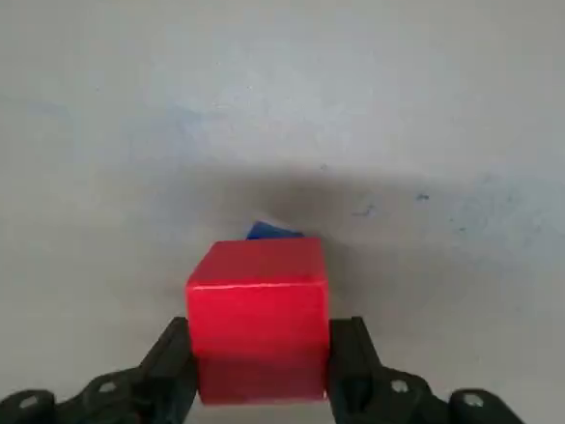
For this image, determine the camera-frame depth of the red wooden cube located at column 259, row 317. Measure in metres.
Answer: 0.116
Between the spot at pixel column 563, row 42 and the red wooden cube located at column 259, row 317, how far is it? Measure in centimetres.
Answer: 22.9
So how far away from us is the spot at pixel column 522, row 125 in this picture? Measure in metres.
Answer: 0.214
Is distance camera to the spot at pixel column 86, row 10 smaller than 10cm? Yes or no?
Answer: No
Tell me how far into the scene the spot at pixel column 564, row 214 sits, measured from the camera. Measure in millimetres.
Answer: 222
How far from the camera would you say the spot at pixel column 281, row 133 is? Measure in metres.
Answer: 0.221
